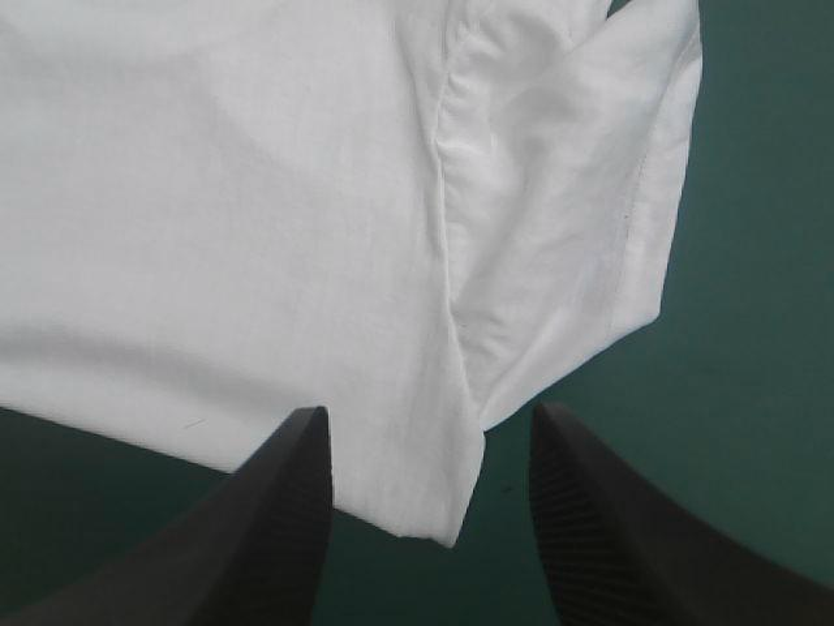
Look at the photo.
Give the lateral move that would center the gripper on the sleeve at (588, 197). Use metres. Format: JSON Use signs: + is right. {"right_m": 0.071}
